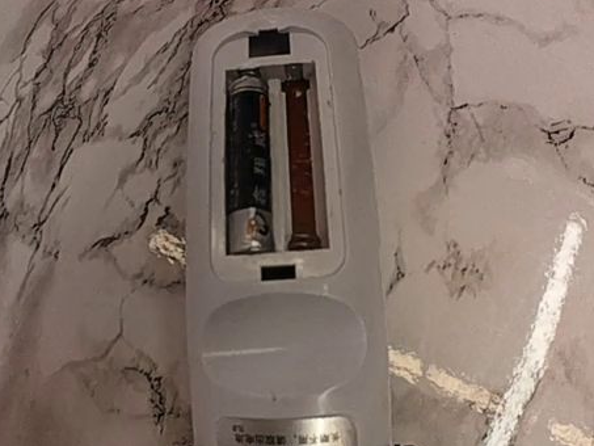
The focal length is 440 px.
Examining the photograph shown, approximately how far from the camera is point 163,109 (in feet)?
0.476

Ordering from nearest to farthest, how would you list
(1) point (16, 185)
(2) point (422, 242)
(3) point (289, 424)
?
1. (3) point (289, 424)
2. (2) point (422, 242)
3. (1) point (16, 185)

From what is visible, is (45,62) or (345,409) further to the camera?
(45,62)

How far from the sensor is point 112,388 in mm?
119

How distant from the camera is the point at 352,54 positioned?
10.9cm

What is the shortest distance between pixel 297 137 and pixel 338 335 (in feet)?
0.145

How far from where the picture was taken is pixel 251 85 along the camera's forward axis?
0.101 metres

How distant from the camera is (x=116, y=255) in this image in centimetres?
13.1

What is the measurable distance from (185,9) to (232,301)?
0.127 metres

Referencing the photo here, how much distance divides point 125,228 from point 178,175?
24 mm

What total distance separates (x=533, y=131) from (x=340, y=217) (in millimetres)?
83

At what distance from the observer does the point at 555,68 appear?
0.136 metres

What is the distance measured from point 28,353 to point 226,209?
93 mm

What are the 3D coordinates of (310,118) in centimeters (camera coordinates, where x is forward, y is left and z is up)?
(9.9, -0.3, 2.4)

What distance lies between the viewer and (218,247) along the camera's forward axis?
0.302 feet

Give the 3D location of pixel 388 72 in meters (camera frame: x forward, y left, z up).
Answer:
(0.140, -0.031, 0.050)

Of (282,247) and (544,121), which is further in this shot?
(544,121)

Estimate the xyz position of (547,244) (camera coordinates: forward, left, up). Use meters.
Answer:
(0.119, -0.075, -0.006)

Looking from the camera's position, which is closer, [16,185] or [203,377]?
[203,377]

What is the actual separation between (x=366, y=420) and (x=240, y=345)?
30 mm

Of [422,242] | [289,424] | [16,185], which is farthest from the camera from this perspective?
[16,185]

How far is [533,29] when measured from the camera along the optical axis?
142mm

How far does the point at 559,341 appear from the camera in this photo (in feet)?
0.361
